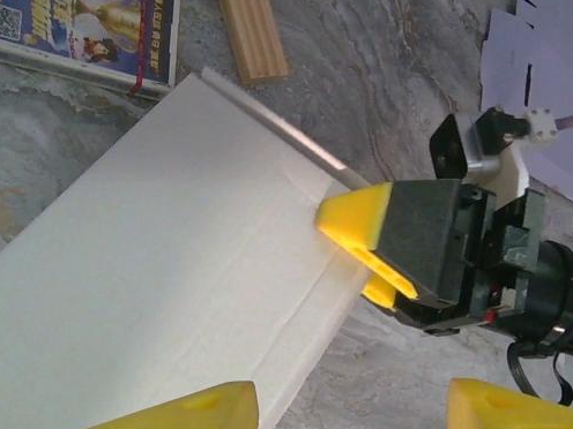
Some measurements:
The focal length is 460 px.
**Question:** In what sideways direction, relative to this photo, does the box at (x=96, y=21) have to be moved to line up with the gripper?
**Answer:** right

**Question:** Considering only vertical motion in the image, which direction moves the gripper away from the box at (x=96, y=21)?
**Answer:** down

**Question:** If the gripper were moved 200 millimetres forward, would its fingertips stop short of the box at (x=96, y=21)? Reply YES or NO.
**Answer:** NO

